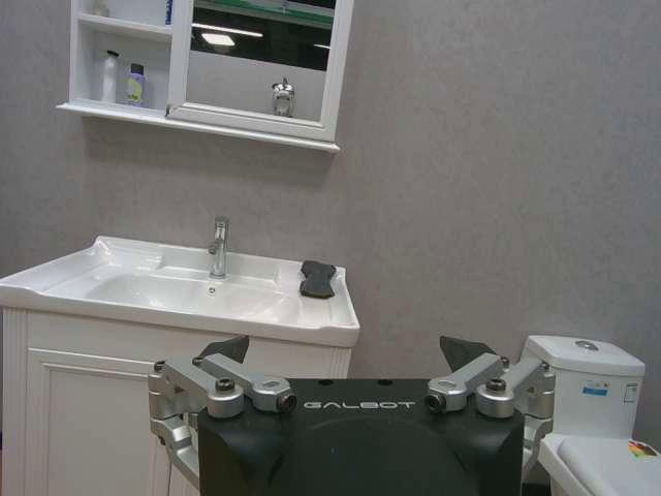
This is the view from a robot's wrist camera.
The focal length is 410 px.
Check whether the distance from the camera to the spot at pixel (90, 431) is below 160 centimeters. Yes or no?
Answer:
yes
